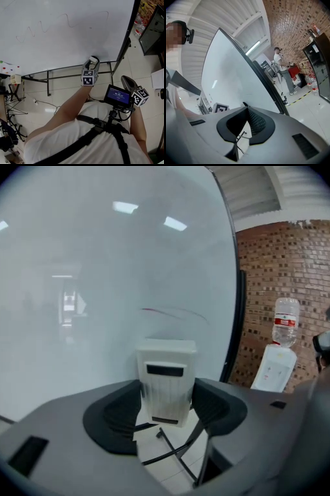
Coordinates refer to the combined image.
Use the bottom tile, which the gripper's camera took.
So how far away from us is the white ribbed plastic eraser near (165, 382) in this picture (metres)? 0.078m
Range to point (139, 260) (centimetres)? 9.1cm
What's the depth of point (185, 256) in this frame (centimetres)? 11.4cm
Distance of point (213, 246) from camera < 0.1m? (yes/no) No
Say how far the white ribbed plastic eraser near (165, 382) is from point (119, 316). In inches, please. 3.1in
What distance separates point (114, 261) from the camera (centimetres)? 8.0cm
